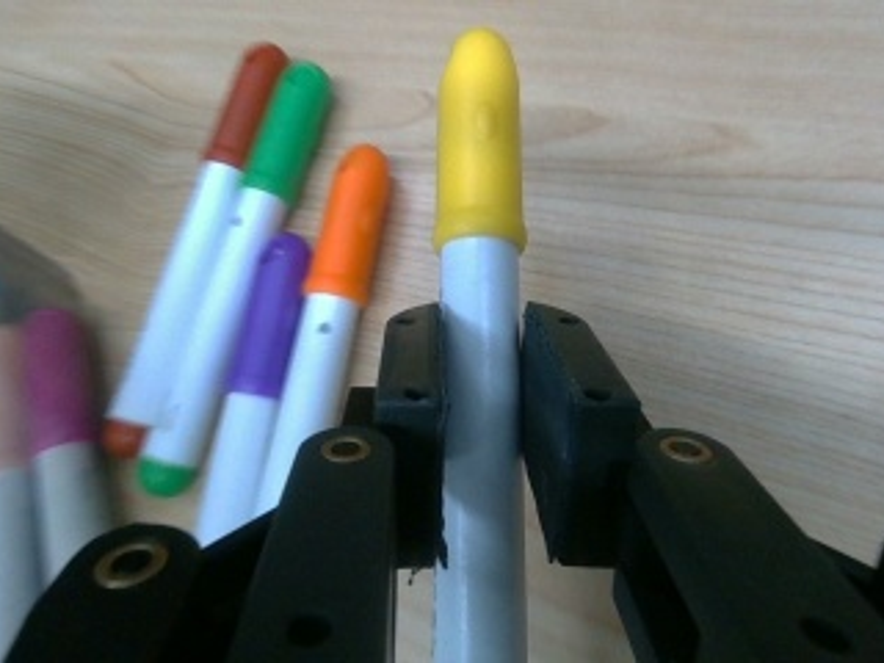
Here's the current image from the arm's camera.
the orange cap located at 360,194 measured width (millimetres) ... 14
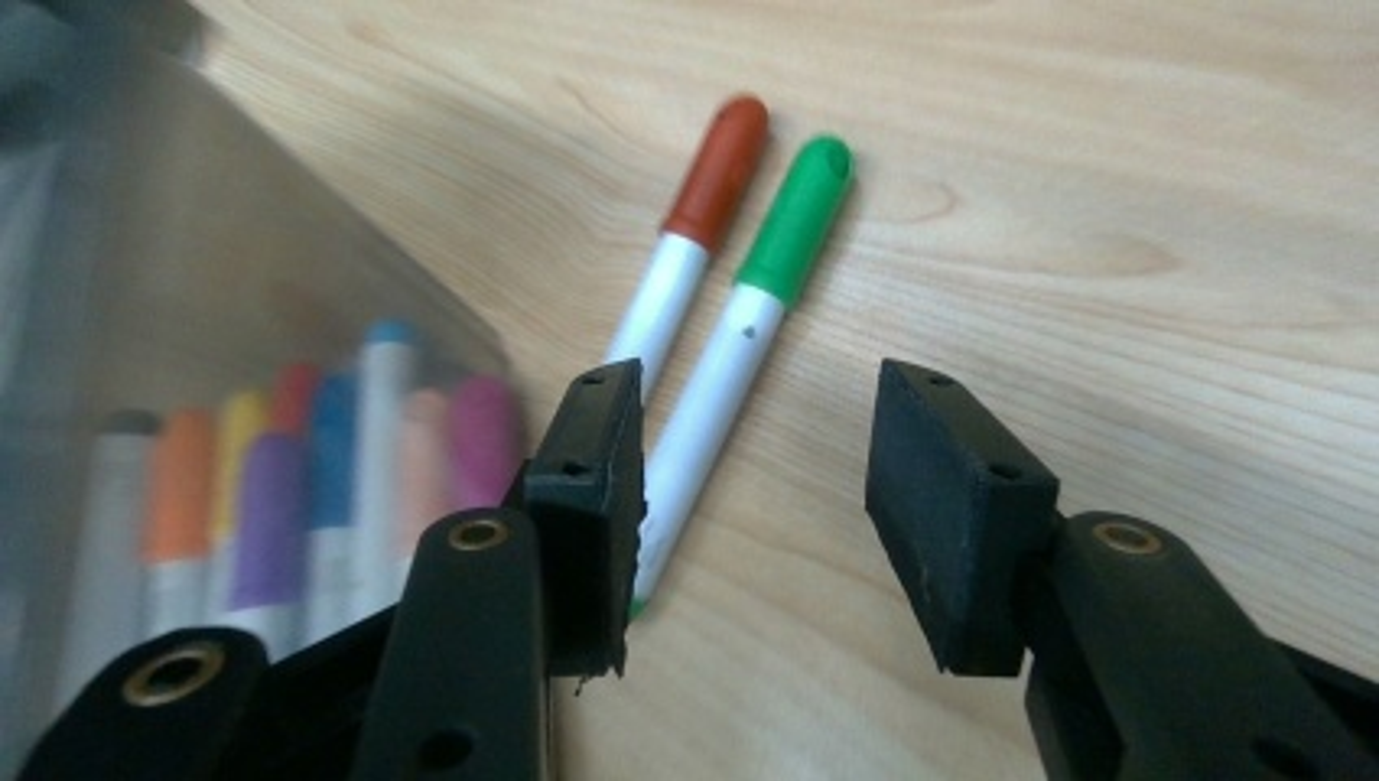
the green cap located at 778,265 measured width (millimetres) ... 15
